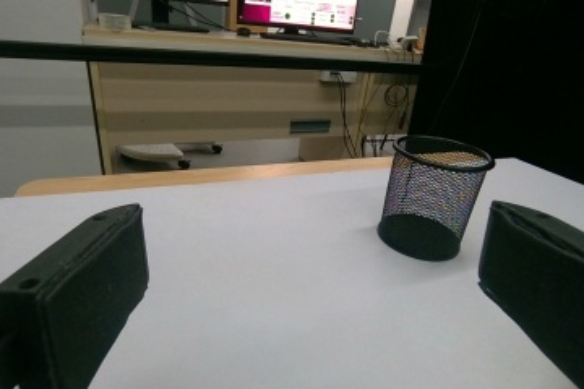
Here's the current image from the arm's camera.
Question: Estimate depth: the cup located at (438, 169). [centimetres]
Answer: approx. 29.7 cm

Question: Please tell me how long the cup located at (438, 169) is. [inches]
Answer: approx. 4.7 in

